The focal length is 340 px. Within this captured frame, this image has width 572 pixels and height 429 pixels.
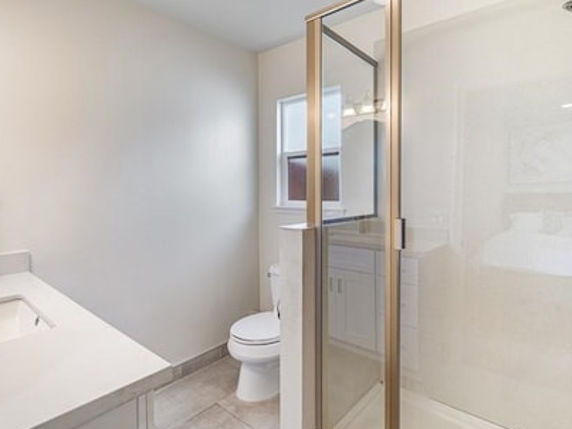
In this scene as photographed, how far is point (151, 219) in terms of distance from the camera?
2121 mm

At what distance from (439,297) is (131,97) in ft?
7.09

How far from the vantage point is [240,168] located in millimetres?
2776

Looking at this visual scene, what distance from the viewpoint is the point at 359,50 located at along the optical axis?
6.84ft

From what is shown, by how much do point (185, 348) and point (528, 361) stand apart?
1.96 metres

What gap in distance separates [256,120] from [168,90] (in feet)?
3.01

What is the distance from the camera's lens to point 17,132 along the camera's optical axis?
4.89ft

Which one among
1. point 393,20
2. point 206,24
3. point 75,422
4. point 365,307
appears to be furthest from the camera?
point 206,24

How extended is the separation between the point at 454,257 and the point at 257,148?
1663mm

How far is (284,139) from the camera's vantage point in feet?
9.55

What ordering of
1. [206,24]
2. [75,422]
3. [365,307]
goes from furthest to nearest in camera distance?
1. [206,24]
2. [365,307]
3. [75,422]

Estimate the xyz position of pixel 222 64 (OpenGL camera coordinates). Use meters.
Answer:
(-0.51, 1.17, -2.55)

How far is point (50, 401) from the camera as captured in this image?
2.07 ft

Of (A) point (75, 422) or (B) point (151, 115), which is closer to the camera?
(A) point (75, 422)

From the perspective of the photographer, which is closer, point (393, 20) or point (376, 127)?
point (393, 20)

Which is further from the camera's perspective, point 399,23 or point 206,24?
point 206,24

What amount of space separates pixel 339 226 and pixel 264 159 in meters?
1.28

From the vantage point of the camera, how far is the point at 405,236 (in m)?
1.61

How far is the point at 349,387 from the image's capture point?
190 cm

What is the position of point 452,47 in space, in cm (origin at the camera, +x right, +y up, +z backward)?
(88, 93, -202)

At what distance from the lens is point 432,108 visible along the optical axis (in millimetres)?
2053

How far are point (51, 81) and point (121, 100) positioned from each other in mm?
387

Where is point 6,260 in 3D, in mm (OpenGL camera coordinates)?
(-1372, -225, -1473)
